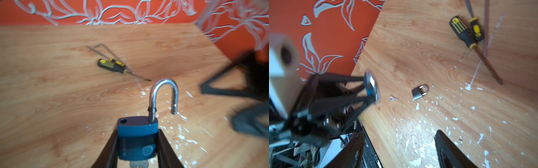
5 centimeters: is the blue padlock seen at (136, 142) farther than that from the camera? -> yes
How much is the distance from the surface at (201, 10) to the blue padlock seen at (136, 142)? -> 84.4 centimeters
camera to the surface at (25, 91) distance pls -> 24.7 centimeters
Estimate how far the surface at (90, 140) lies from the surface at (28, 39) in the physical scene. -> 39.0 centimeters
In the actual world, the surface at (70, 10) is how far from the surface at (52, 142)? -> 44.8 centimeters
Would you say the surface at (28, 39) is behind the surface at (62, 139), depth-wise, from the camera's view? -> yes
